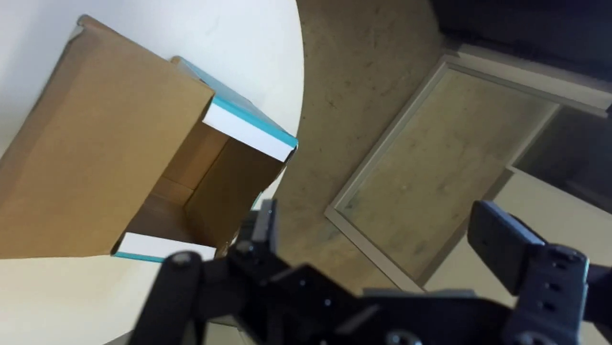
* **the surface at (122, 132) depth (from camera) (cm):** 34
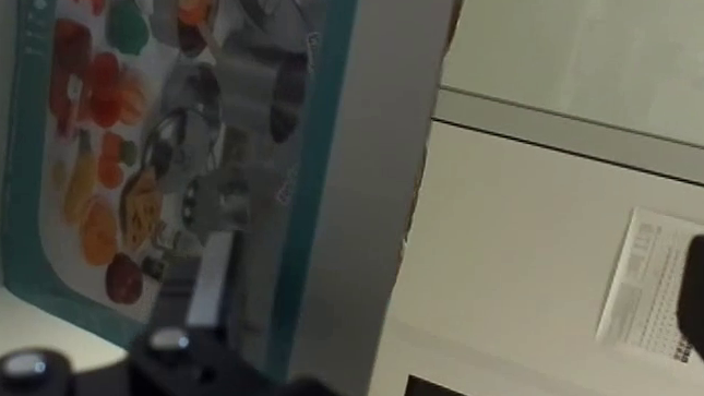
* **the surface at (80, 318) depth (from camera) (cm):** 37
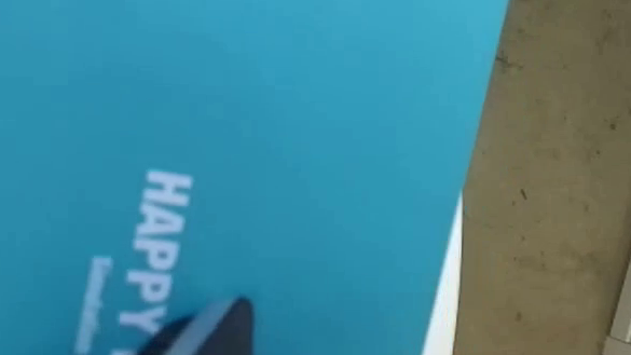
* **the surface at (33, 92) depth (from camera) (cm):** 13
